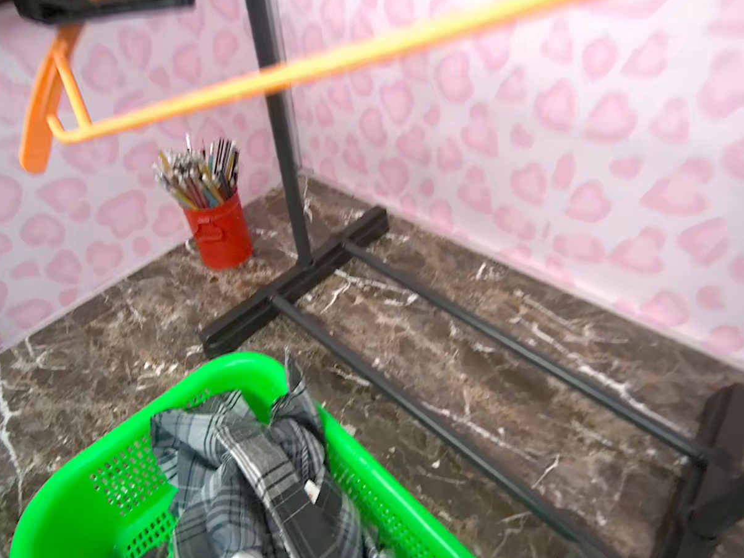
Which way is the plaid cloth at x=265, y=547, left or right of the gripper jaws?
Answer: Left
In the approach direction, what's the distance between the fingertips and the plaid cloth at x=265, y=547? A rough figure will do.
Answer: 13 centimeters
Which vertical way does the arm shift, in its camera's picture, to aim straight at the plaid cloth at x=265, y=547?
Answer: Down
